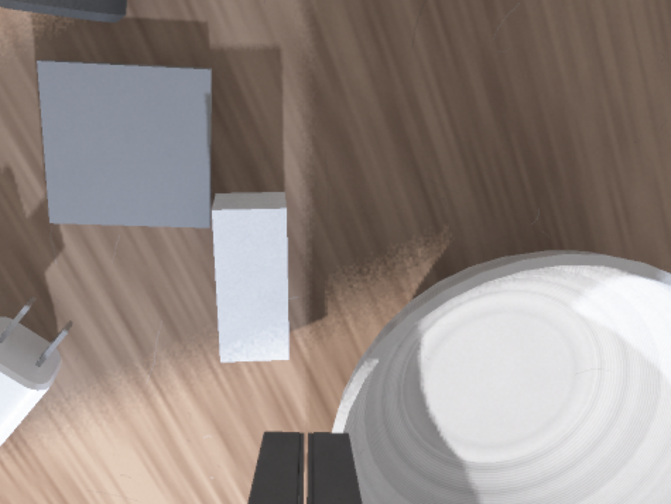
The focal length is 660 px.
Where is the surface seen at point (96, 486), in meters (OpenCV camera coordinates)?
(-0.083, 0.081, 0.228)

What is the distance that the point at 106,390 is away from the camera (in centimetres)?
21.4

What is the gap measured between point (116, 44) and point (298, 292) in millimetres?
91

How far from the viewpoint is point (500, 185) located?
202mm

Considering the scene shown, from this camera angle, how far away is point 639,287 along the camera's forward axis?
7.45 inches

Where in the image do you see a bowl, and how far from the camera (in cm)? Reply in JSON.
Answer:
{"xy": [550, 427], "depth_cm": 23.2}

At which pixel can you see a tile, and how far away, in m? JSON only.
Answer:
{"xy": [126, 143], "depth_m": 0.181}

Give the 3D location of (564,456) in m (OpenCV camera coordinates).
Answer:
(0.079, 0.070, 0.232)

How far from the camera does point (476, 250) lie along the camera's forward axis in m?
0.21

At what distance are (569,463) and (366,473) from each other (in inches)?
2.94

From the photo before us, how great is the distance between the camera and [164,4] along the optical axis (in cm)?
17.3

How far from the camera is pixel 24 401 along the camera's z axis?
0.613 feet

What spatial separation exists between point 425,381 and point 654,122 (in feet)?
0.35

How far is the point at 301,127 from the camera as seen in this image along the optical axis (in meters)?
0.19

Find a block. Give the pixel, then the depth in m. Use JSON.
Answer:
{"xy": [252, 276], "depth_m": 0.187}

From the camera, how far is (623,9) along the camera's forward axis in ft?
0.61

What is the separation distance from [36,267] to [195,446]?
0.265 feet
